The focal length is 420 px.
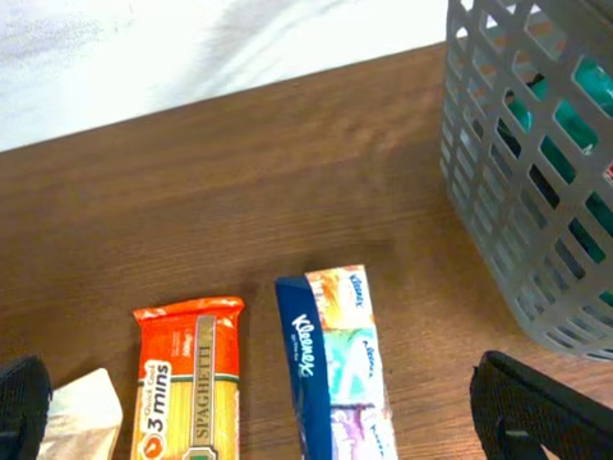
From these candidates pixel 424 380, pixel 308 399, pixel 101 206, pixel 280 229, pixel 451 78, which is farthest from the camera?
pixel 101 206

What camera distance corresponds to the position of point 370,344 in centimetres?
30.0

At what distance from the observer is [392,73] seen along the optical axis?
0.514 m

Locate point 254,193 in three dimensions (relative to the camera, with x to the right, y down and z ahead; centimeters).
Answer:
(-5.7, -4.0, 45.2)

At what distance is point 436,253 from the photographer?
392mm

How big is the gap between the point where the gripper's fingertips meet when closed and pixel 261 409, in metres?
0.273

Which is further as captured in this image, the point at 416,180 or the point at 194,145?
the point at 194,145

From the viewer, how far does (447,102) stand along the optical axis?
319 millimetres

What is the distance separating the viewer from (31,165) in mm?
520

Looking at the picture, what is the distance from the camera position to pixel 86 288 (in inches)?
16.49

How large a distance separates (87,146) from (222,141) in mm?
189

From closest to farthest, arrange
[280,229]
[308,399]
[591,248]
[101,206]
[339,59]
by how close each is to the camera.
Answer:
[308,399] → [591,248] → [280,229] → [101,206] → [339,59]

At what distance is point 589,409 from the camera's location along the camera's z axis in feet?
0.232

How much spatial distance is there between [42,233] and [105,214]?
3.12 inches

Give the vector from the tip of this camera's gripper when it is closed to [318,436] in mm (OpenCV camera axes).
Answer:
(10, -3, -33)

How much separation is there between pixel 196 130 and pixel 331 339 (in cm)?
33.2

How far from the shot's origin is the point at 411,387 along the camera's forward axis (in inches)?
13.27

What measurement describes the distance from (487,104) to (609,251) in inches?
4.38

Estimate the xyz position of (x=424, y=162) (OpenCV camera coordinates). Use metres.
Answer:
(0.122, -0.070, 0.443)

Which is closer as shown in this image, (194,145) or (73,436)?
(73,436)

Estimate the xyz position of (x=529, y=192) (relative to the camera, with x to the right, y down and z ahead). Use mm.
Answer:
(125, -21, 244)

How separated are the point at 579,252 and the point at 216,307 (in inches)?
10.52

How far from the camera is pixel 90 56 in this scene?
0.456 m

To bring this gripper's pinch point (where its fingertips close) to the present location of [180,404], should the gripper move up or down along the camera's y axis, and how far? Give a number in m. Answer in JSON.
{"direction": "down", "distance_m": 0.107}

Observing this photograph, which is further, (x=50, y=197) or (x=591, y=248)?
(x=50, y=197)

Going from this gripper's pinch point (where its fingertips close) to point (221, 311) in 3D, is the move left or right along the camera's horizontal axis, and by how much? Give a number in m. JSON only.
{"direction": "left", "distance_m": 0.067}

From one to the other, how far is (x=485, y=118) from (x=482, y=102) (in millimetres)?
20
